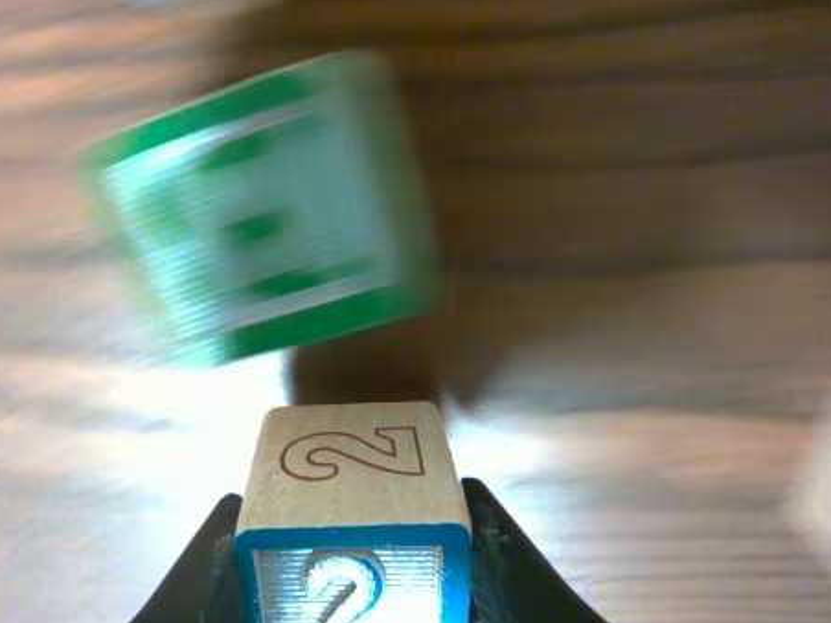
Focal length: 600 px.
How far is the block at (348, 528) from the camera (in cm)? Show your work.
Actual size ≈ 2.9 cm
Edges: (238, 528), (469, 528)
Size in the image = 469 - 238 = 231 px
Distance = focal length · actual size / size in the image = 600 · 2.9 / 231 = 7.5 cm
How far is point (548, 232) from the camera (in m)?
0.092
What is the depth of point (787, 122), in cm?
8.3
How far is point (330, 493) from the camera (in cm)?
8.1
